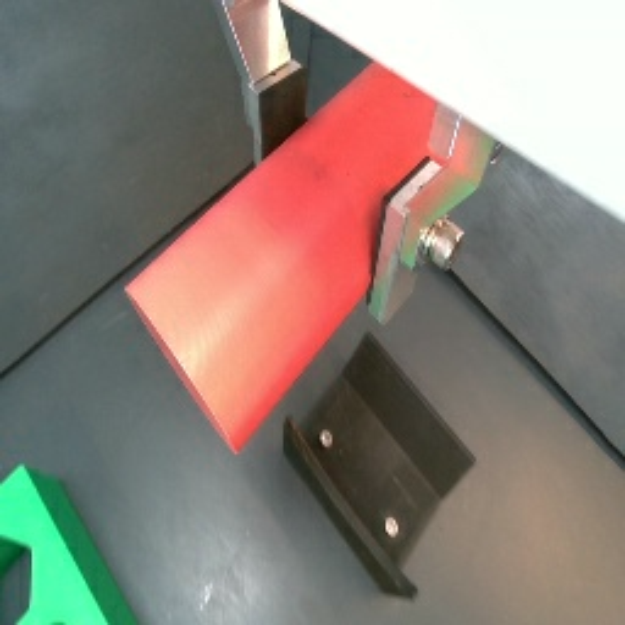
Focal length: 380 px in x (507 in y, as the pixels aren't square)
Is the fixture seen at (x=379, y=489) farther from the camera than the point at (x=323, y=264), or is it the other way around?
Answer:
Farther: the fixture seen at (x=379, y=489)
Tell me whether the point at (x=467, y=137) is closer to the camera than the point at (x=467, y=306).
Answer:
Yes.
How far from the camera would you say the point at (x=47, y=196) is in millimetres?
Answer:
Somewhere near 337mm.
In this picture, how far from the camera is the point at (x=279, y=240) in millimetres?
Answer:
The point at (x=279, y=240) sits about 119mm away.
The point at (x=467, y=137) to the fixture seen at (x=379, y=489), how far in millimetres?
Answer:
270mm
